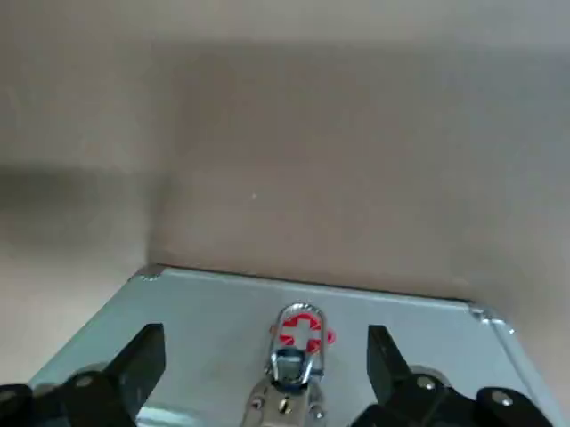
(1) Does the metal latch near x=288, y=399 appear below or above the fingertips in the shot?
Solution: below
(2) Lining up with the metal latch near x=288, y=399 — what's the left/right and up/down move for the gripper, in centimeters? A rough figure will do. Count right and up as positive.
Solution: [+1, -2]
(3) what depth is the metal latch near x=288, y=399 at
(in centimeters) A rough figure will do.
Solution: 14
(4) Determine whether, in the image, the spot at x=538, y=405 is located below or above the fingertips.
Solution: below
